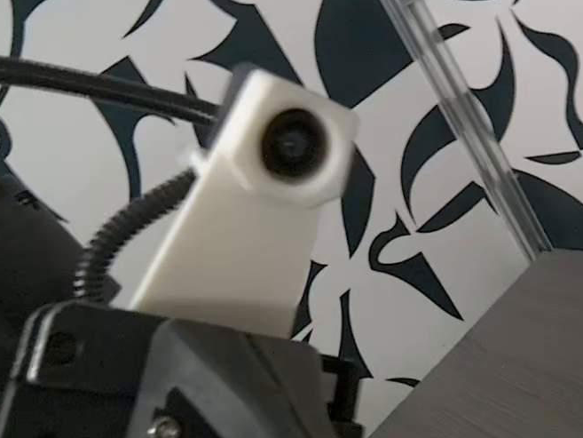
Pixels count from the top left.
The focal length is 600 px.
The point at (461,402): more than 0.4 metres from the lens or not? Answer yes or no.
yes
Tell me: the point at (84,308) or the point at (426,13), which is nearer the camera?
the point at (84,308)
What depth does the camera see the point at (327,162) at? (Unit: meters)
0.179 metres
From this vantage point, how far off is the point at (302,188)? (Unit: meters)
0.179 metres
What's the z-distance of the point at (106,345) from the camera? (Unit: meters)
0.165 metres
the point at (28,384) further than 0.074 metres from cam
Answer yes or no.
yes
